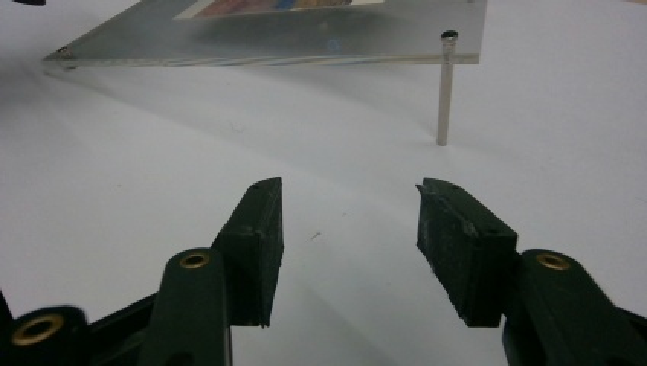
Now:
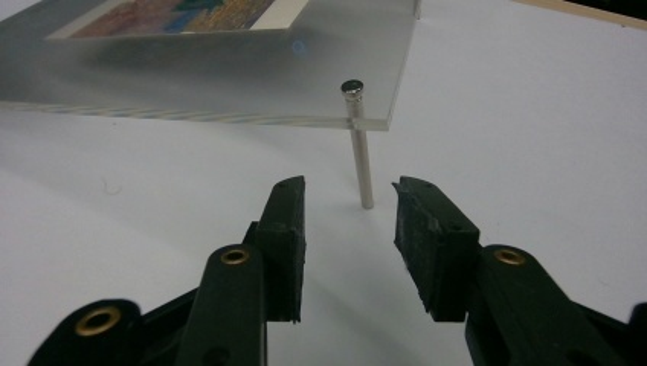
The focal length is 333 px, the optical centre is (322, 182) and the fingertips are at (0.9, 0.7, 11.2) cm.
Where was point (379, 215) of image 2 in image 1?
[453, 151]
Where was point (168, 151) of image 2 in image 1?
[276, 103]
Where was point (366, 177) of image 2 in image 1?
[445, 117]
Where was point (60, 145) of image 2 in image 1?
[190, 98]
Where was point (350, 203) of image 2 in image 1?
[425, 142]
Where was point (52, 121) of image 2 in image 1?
[179, 82]
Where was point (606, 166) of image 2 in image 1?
out of view
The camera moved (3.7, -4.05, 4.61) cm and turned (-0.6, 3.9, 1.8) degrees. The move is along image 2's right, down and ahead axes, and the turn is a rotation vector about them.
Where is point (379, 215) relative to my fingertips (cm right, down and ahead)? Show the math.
In image 1: (453, 151)
Lens distortion: small
Corrected for the turn = (453, 151) rotated by (0.6, -3.9, -1.8) degrees = (427, 145)
Shift in y = 145 - 215 = -70 px
Pixels from centre = 145 - 182 = -37 px
Depth = (focal length * move down - pixels from centre * move ahead) / shift = (333 * (-4.05) - (-37) * 4.61) / (-70) = (-1348.65 - (-170.57)) / (-70) = -1178.08 / (-70) = 16.8 cm
Right of the camera = (x - centre x) * depth / focal length = (379 - 322) * 16.8 / 333 = 2.9 cm
Down from the camera = (y - centre y) * depth / focal length = (215 - 182) * 16.8 / 333 = 1.7 cm
From the fingertips = (right, down, depth) - fingertips = (2.9, 1.7, 16.8) - (0.9, 0.7, 11.2) = (2.0, 1.0, 5.6) cm
Would closing now pinch that exact spot? no
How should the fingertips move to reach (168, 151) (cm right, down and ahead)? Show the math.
In image 1: (276, 103)
Lens distortion: small
Corrected for the turn = (276, 103) rotated by (0.6, -3.9, -1.8) degrees = (250, 100)
Shift in x = 250 - 168 = 82 px
Pixels from centre = 250 - 322 = -72 px
Depth = (focal length * move right - pixels from centre * move ahead) / shift = (333 * 3.7 - (-72) * 4.61) / 82 = (1232.1 - (-331.92)) / 82 = 1564.02 / 82 = 19.1 cm
Right of the camera = (x - centre x) * depth / focal length = (168 - 322) * 19.1 / 333 = -8.8 cm
Down from the camera = (y - centre y) * depth / focal length = (151 - 182) * 19.1 / 333 = -1.8 cm
From the fingertips = (right, down, depth) - fingertips = (-8.8, -1.8, 19.1) - (0.9, 0.7, 11.2) = (-9.7, -2.5, 7.9) cm
Would closing now pinch that exact spot? no
